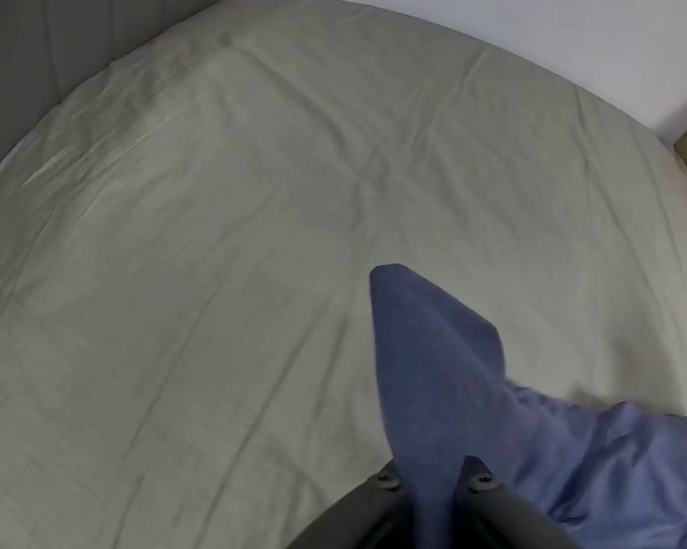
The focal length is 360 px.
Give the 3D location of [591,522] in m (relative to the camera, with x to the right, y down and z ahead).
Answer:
(0.177, 0.192, 0.178)

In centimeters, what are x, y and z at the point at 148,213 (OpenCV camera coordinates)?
(-18.9, -5.9, 31.5)

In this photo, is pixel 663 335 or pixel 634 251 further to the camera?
pixel 634 251

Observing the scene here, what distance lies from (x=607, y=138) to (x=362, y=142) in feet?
1.958

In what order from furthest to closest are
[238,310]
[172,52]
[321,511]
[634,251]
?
1. [172,52]
2. [634,251]
3. [238,310]
4. [321,511]

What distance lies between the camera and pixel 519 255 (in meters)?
0.347

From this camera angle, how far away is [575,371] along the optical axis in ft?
0.911

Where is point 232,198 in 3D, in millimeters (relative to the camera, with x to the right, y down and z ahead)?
(-109, -73, 336)

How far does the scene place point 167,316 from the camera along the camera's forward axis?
0.867 feet

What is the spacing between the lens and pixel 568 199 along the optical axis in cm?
42.4

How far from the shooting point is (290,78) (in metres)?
0.475

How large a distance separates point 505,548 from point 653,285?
1.651 ft

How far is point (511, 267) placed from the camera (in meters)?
0.336

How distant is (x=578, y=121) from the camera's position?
605mm

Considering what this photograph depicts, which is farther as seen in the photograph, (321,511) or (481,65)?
(481,65)

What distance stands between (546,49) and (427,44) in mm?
397

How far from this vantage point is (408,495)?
8.0 cm

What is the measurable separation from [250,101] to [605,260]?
1.650 feet

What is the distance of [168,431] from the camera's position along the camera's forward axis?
21.8 centimetres

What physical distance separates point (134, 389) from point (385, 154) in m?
0.343

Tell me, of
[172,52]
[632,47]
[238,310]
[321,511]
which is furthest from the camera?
[632,47]

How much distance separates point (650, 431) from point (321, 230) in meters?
0.359

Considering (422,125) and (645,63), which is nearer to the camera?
(422,125)
